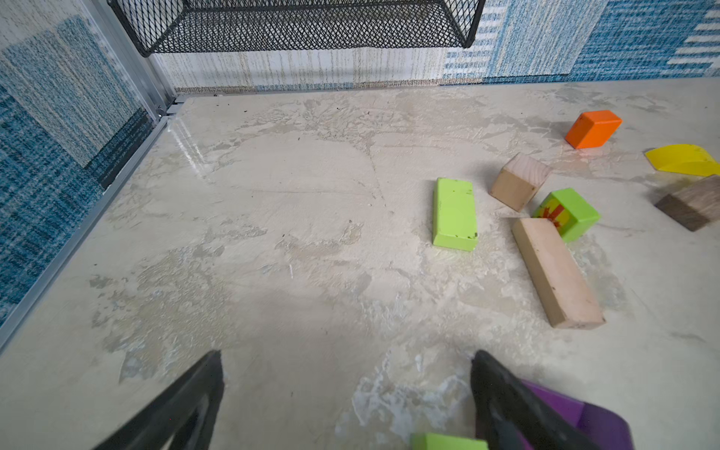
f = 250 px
Please compare the point at (195, 369) and the purple brick at (584, 413) and say which is nearer to the camera.
1) the purple brick at (584, 413) 2) the point at (195, 369)
2) the point at (195, 369)
Is it the point at (158, 207) or the point at (60, 161) that's farther from the camera?
1) the point at (60, 161) 2) the point at (158, 207)
1) the point at (60, 161)
Looking from the camera, how much further away is the point at (394, 134) than the point at (227, 349)?
1) 13.3 centimeters 2) 6.8 centimeters
1) 13.3 centimeters
distance from camera to the point at (208, 361)?
1) 8.6 centimeters 2) 4.3 centimeters
1) 8.6 centimeters
Compute the norm of the vector from the point at (227, 349) to the purple brick at (584, 413).
1) 31.6 centimeters 2) 19.0 centimeters
2) 19.0 centimeters
How far off is the point at (99, 234) from whoever took this picture?
1) 92.6 centimeters 2) 191.6 centimeters 3) 21.6 centimeters 4) 44.8 centimeters
3) 21.6 centimeters
